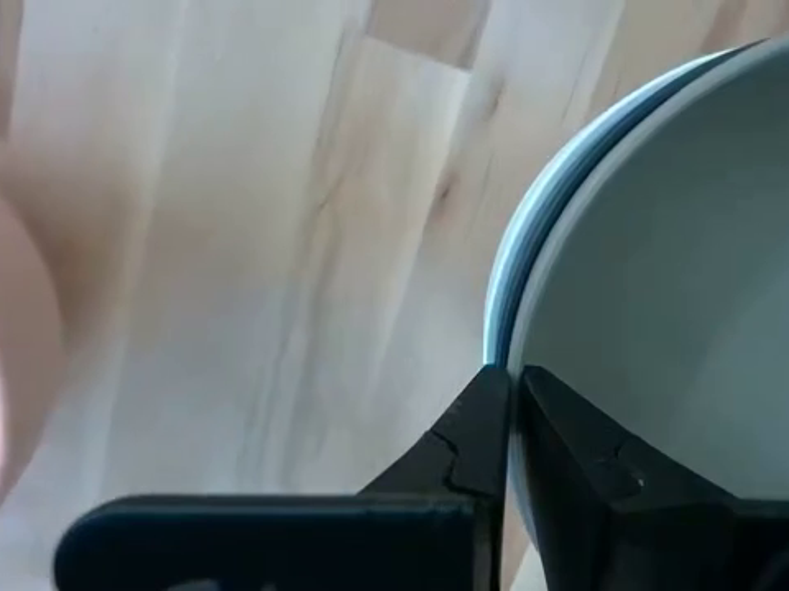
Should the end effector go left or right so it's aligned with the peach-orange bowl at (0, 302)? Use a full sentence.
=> Relative to the end effector, the peach-orange bowl at (0, 302) falls on the left.
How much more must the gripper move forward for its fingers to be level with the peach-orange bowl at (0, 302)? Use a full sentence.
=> Counting only the direction the gripper points, the peach-orange bowl at (0, 302) is ahead of the jaw tips by 0.016 m.
